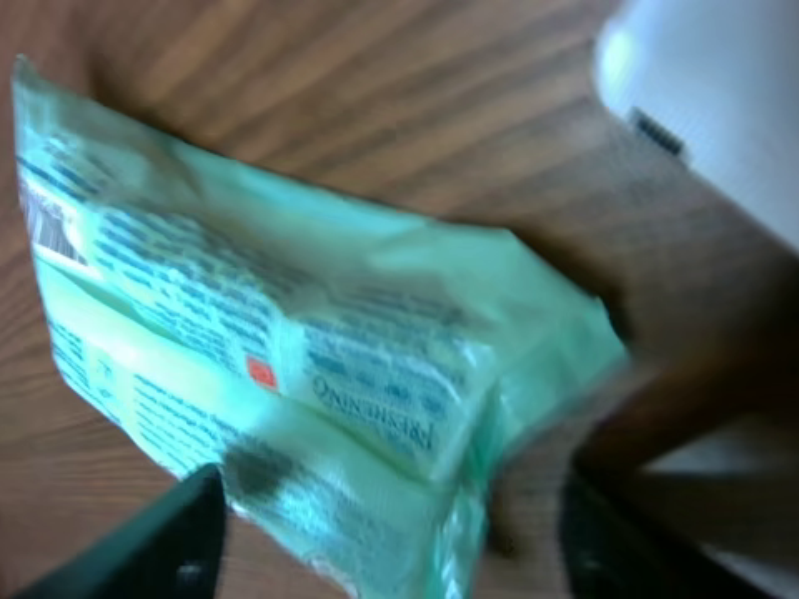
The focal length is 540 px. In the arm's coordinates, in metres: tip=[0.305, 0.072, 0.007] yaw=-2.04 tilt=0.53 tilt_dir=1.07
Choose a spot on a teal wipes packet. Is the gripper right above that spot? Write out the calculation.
Teal wipes packet: at (323, 341)
Spot straight below the gripper: (390, 495)
Error right in the image: about -0.011 m
Error up in the image: about 0.028 m
Image right, in the arm's axes = (cos(yaw), sin(yaw)) = (cos(-2.04), sin(-2.04)) = (-0.452, -0.892)
Image up, in the arm's axes = (-sin(yaw), cos(yaw)) = (0.892, -0.452)
Move = error right * image right + error up * image up = -0.011 * (-0.452, -0.892) + 0.028 * (0.892, -0.452) = (0.030, -0.003) m
Goal = tip + move = (0.305, 0.072) + (0.030, -0.003) = (0.335, 0.069) m
Distance to move = sqrt(0.030^2 + (-0.003)^2) = 0.030 m
Lined up (within 0.02 m)? 0.030 >= 0.02, so no
